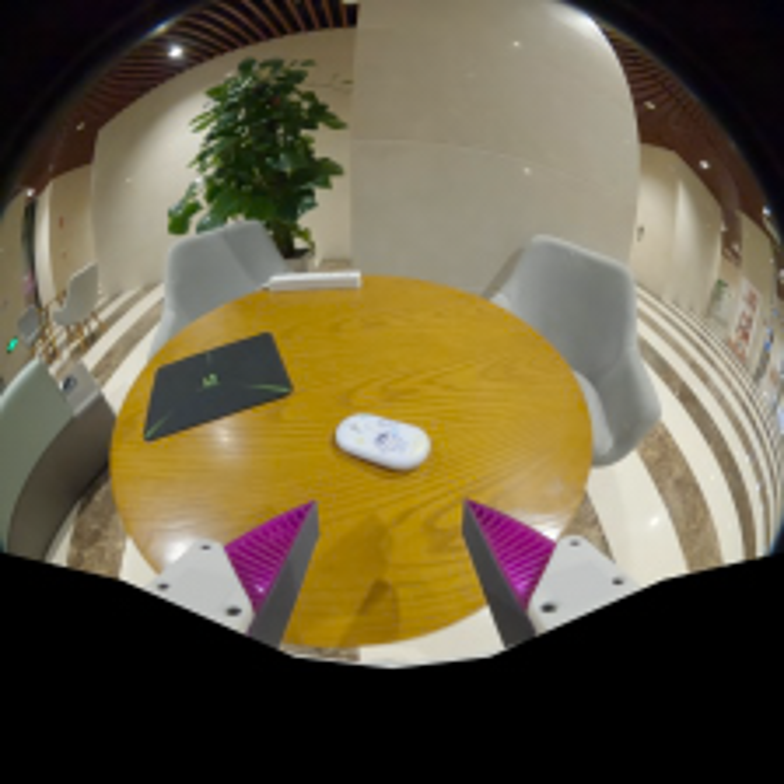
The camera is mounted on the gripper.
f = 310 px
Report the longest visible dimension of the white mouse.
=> My estimate is 104 mm.
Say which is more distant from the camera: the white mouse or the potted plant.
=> The potted plant is deeper.
